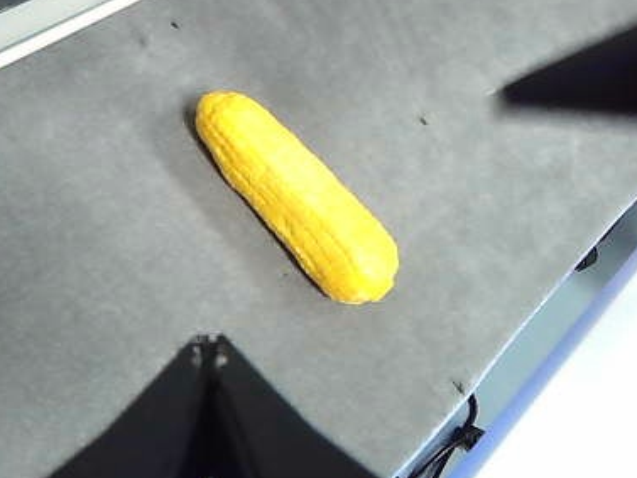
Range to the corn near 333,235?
14.6 in
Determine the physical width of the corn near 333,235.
1.6 in
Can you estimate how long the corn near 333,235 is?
5.3 in
